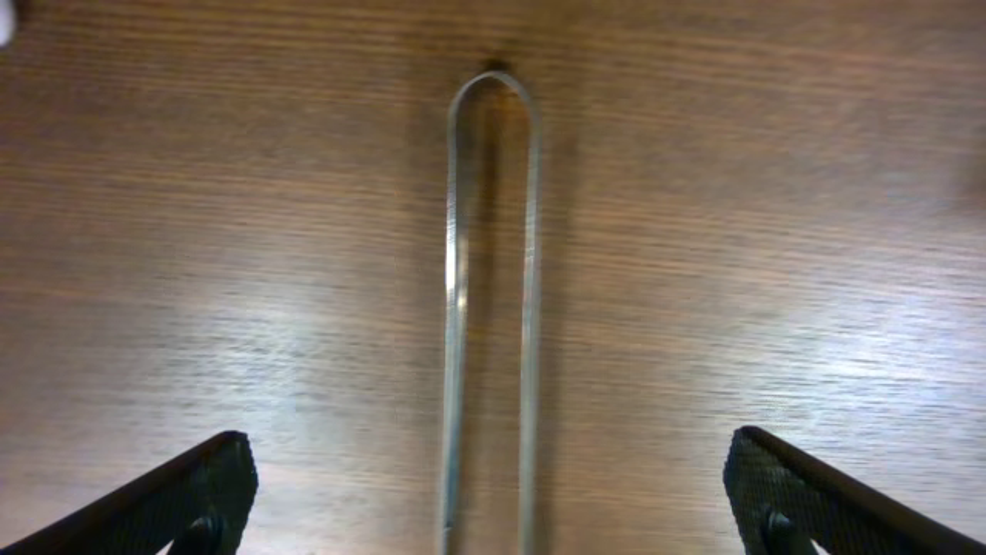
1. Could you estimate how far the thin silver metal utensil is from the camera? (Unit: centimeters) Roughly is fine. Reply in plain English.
The camera is 15 cm from the thin silver metal utensil.
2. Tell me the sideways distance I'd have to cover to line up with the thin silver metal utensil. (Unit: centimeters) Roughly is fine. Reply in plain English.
Best guess: 1 cm left.
